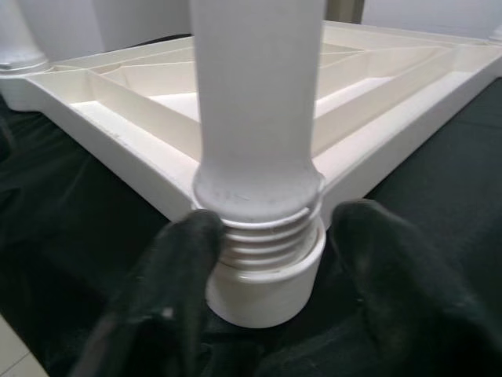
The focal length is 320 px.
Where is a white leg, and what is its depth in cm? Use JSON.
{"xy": [256, 46], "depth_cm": 6.7}
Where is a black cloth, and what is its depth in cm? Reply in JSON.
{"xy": [77, 228], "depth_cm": 15.8}
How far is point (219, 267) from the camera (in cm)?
10.5
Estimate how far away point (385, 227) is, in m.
0.075
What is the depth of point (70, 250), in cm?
14.6
